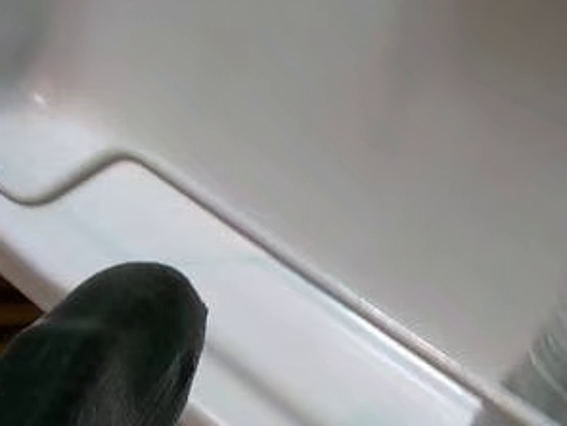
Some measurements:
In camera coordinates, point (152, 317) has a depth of 9 centimetres.
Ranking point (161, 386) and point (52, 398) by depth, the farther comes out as point (161, 386).
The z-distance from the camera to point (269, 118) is 23 centimetres.
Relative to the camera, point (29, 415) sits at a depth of 7 centimetres.
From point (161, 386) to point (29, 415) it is 3 centimetres.
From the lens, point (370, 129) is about 21 centimetres away.
